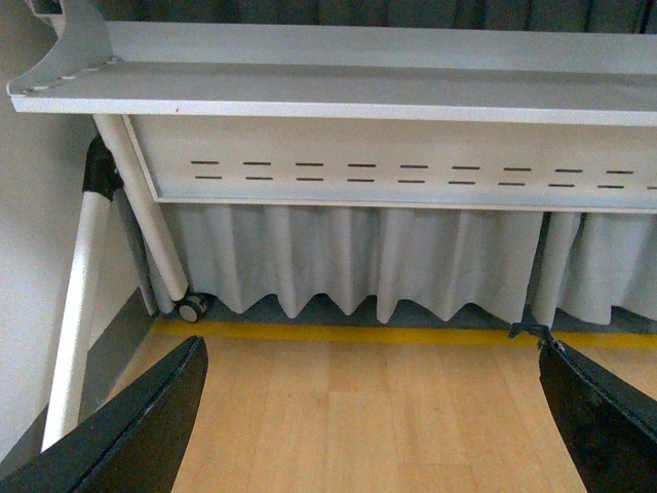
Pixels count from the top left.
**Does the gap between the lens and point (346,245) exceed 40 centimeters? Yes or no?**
yes

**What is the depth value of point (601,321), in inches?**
around 32.3 inches

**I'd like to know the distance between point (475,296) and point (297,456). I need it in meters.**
around 0.498 meters

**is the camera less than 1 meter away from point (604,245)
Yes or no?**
yes

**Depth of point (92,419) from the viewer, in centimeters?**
around 6.9 centimeters

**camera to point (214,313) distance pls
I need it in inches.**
around 36.6 inches

